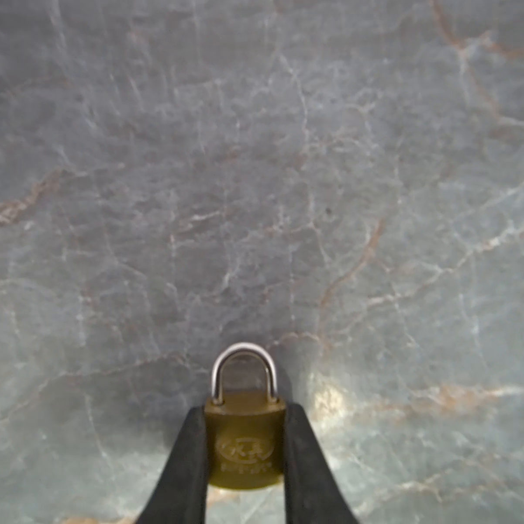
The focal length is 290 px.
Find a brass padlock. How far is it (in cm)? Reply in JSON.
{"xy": [243, 415], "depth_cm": 8.5}
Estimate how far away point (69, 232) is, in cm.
8.9
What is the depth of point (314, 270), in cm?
9.2
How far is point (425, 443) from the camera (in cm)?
10.2
